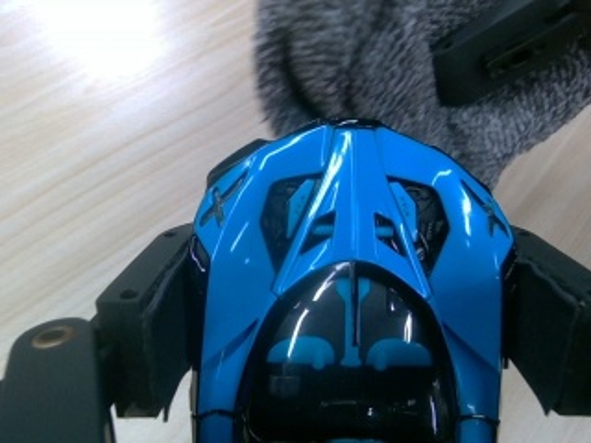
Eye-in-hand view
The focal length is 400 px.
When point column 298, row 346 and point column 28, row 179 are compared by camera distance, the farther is point column 28, row 179.
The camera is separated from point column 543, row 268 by 70 mm.
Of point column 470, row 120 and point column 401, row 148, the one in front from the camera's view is point column 401, row 148.
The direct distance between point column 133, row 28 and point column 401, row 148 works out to 268 mm.
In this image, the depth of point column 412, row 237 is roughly 73 mm.
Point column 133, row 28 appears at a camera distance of 277 mm.
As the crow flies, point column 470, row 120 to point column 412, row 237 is 76 mm.
